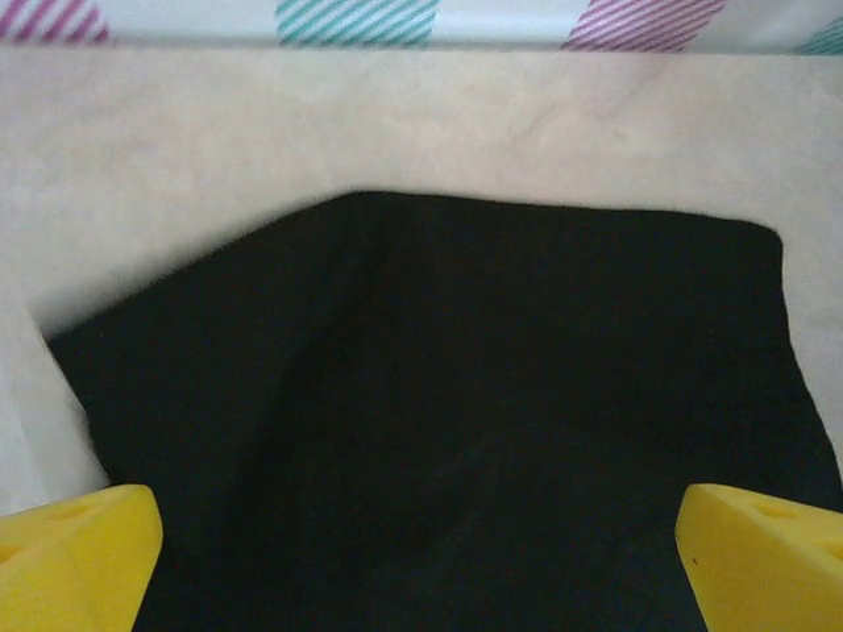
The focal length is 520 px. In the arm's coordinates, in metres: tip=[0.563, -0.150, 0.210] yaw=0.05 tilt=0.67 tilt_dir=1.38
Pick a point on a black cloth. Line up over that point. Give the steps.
Black cloth: pixel (448, 395)
Going straight down, the gripper lands at: (352, 453)
Error right in the picture: about 0.050 m
Error up in the picture: about 0.029 m
Picture right, in the arm's axes = (cos(yaw), sin(yaw)) = (cos(0.05), sin(0.05)) = (0.999, 0.050)
Picture up, in the arm's axes = (-sin(yaw), cos(yaw)) = (-0.050, 0.999)
Move = error right * picture right + error up * picture up = 0.050 * (0.999, 0.050) + 0.029 * (-0.050, 0.999) = (0.049, 0.031) m
Target = tip + move = (0.563, -0.150) + (0.049, 0.031) = (0.612, -0.119) m
Length of the move = sqrt(0.049^2 + 0.031^2) = 0.058 m
Lined up before moving (within 0.02 m)? 0.058 >= 0.02, so no
